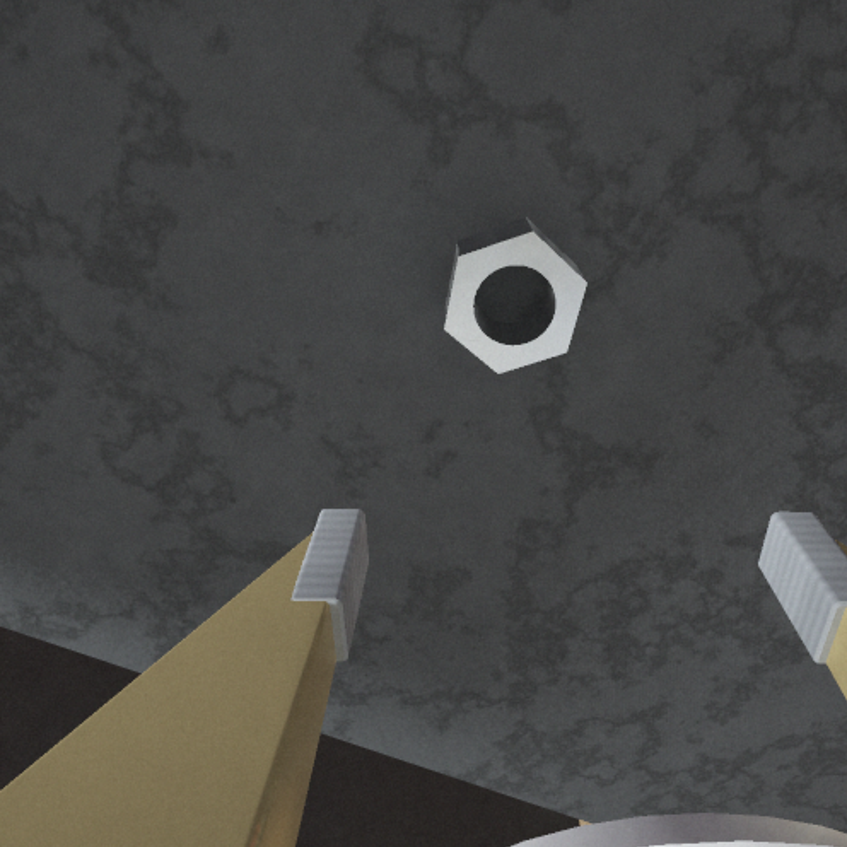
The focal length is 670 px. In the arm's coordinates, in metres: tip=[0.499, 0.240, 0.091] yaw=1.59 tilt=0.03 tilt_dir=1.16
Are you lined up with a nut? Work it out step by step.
Nut: pixel (523, 333)
Going straight down, the gripper lands at: (514, 320)
Gap right in the picture ≈ 0.002 m
Gap up in the picture ≈ -0.001 m
Picture right, in the arm's axes = (cos(yaw), sin(yaw)) = (cos(1.59), sin(1.59)) = (-0.019, 1.000)
Picture up, in the arm's axes = (-sin(yaw), cos(yaw)) = (-1.000, -0.019)
Move = gap right × picture right + gap up × picture up = 0.002 × (-0.019, 1.000) + (-0.001) × (-1.000, -0.019) = (0.001, 0.002) m
Goal = tip + move = (0.499, 0.240) + (0.001, 0.002) = (0.500, 0.242) m
Length of the move = √(0.001² + 0.002²) = 0.002 m
Lined up (within 0.02 m)? 0.002 < 0.02, so yes
